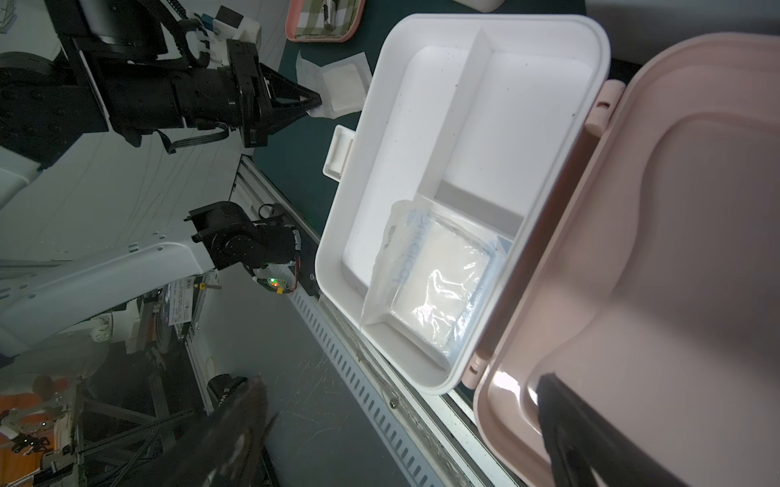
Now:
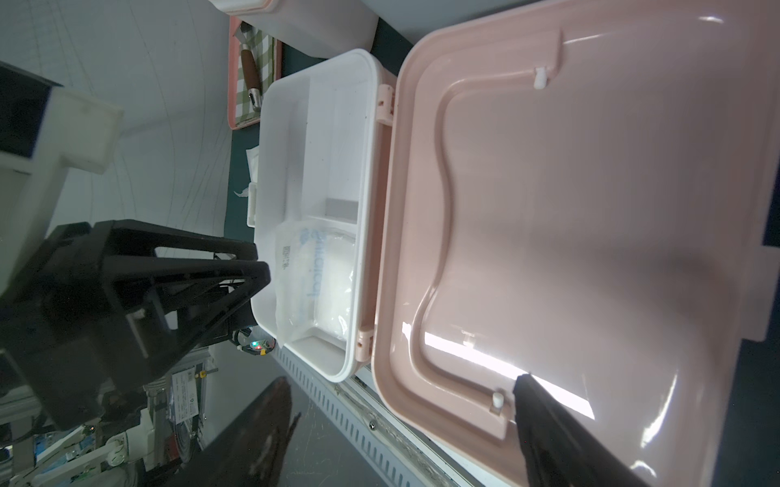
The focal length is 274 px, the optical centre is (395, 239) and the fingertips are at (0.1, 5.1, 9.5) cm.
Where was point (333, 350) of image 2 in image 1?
[414, 350]
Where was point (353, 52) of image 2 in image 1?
[576, 21]
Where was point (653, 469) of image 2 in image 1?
out of view
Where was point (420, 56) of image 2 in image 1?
[676, 57]
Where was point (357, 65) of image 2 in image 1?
[574, 39]
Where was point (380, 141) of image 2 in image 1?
[575, 148]
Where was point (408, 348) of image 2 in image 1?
[520, 386]
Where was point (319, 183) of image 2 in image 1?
[439, 160]
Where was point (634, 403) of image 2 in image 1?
out of view
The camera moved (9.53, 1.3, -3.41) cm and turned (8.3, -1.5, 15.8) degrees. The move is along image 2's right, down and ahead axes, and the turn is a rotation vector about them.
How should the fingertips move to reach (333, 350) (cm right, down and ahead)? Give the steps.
Same point in image 1: (414, 350)
Lens distortion: small
Without the rotation = (414, 350) rotated by (-8.3, 1.5, -15.8) degrees = (460, 388)
Disparity in x = 460 - 333 = 127 px
Pixels from centre = 460 - 395 = 65 px
Depth = (focal length * move right - pixels from centre * move ahead) / disparity = (274 * 9.53 - 65 * (-3.41)) / 127 = (2611.22 - (-221.65)) / 127 = 2832.87 / 127 = 22.3 cm
Right of the camera ~ -5.1 cm
Down from the camera ~ 8.5 cm
From the fingertips = (right, down, depth) - fingertips = (-5.1, 8.5, 22.3) - (0.1, 5.1, 9.5) = (-5.2, 3.4, 12.8) cm
If I closed now, would that point be between the fingertips? no
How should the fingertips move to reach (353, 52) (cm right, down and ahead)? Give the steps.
Same point in image 1: (576, 21)
Lens distortion: small
Without the rotation = (576, 21) rotated by (-8.3, 1.5, -15.8) degrees = (511, 40)
Disparity in x = 511 - 353 = 158 px
Pixels from centre = 511 - 395 = 116 px
Depth = (focal length * move right - pixels from centre * move ahead) / disparity = (274 * 9.53 - 116 * (-3.41)) / 158 = (2611.22 - (-395.56)) / 158 = 3006.78 / 158 = 19.0 cm
Right of the camera ~ -2.9 cm
Down from the camera ~ -12.1 cm
From the fingertips = (right, down, depth) - fingertips = (-2.9, -12.1, 19.0) - (0.1, 5.1, 9.5) = (-3.0, -17.2, 9.5) cm
If I closed now, would that point be between the fingertips? no
